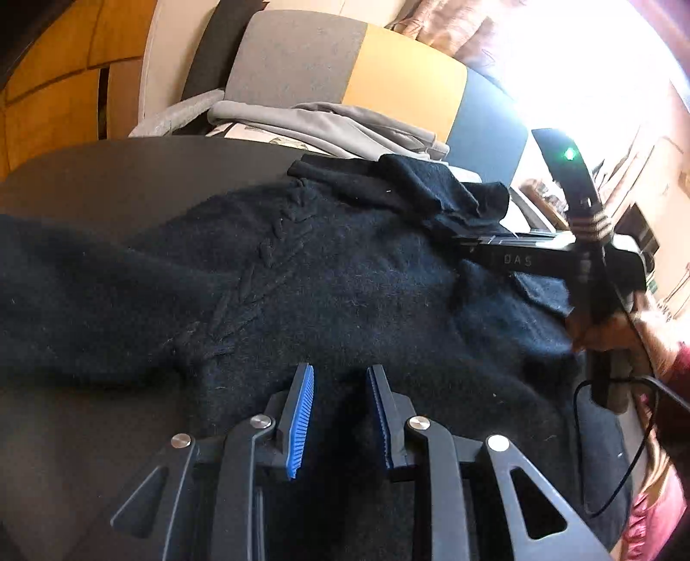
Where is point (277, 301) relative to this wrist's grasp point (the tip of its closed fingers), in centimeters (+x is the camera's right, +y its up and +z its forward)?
(-3.4, 3.3, 1.4)

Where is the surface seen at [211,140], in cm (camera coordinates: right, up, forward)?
(-17.3, 21.4, 27.8)

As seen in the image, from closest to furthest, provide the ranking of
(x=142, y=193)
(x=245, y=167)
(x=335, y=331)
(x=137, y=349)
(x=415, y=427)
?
(x=415, y=427)
(x=137, y=349)
(x=335, y=331)
(x=142, y=193)
(x=245, y=167)

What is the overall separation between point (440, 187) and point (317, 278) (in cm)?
18.7

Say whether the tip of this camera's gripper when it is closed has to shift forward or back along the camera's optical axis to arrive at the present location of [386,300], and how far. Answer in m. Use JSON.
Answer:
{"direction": "forward", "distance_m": 0.036}

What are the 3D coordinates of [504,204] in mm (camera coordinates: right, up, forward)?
(206, 119, 269)

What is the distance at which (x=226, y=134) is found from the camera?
0.48 meters

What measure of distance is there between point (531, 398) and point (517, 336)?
5.7cm

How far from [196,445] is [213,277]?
0.10 meters

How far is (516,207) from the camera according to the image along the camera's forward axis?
822mm

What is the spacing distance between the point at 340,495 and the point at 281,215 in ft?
0.61

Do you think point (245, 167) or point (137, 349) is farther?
point (245, 167)

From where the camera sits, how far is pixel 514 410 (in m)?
0.14

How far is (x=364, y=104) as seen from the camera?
2.171ft

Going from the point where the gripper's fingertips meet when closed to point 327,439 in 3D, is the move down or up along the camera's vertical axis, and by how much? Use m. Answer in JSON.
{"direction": "down", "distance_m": 0.029}

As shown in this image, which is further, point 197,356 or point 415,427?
point 197,356

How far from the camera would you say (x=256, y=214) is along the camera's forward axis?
0.609ft

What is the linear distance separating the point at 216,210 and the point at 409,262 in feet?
0.50

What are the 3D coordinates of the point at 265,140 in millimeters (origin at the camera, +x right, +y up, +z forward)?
(-168, 358, 502)

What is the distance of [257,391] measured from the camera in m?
0.11

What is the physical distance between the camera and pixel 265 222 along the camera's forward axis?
182 millimetres

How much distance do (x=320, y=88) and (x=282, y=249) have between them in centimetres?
76.2

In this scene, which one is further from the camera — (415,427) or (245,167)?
(245,167)

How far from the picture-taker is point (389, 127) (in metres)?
0.63

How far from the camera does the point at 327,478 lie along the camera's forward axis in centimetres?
9.9

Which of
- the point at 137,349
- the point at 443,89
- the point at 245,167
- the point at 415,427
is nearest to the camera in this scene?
the point at 415,427

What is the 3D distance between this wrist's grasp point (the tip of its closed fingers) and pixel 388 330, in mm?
40
